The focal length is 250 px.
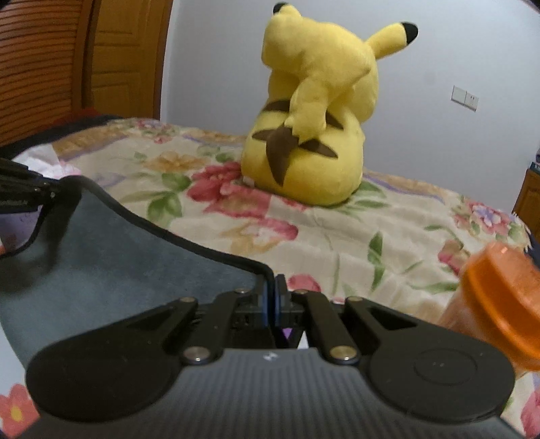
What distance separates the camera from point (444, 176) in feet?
3.859

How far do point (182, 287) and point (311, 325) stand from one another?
0.396 ft

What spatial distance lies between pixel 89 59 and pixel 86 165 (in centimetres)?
48.8

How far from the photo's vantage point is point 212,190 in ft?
1.416

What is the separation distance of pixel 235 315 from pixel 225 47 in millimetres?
1678

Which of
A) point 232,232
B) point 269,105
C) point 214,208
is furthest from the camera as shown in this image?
point 269,105

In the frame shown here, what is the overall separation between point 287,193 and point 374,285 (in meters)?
0.217

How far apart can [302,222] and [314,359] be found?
0.345 meters

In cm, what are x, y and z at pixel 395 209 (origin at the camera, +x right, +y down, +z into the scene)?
(25.8, -2.7, 47.9)

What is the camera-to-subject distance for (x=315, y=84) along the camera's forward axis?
33.3 centimetres

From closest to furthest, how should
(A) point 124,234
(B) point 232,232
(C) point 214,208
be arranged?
(A) point 124,234 → (B) point 232,232 → (C) point 214,208

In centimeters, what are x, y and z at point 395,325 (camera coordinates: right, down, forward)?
(4.0, 3.4, 7.0)

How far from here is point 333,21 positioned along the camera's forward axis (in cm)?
102.3

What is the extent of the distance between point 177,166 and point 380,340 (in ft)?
1.795

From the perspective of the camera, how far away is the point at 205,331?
6.6 cm

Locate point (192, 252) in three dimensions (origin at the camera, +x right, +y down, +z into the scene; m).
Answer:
(-0.058, 0.022, 0.176)

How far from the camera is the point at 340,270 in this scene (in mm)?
300

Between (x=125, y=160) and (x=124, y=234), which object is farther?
(x=125, y=160)

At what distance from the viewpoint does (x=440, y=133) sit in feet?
3.577

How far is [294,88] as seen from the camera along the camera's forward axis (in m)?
0.382

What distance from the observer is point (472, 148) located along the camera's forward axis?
1034 millimetres

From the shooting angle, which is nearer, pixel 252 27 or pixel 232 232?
pixel 232 232

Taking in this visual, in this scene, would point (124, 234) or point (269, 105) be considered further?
point (269, 105)
